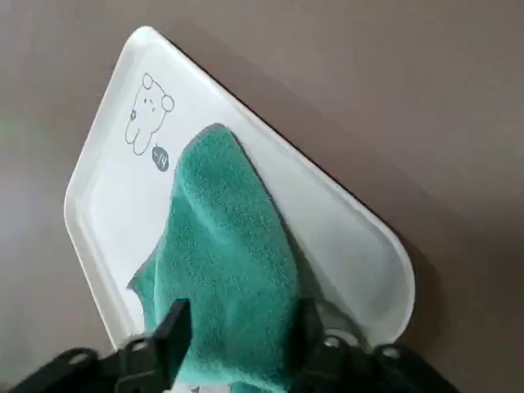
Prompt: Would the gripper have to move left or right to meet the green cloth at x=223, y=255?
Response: In the photo, the green cloth at x=223, y=255 is found to the left of the gripper.

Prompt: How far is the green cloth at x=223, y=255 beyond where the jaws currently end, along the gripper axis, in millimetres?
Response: The fingertips would draw even with the green cloth at x=223, y=255 after a forward move of 14 millimetres.

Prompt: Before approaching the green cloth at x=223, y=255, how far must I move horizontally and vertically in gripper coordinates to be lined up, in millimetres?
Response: To line the gripper up with the green cloth at x=223, y=255 in its own frame, it should move 13 millimetres left and 23 millimetres up.

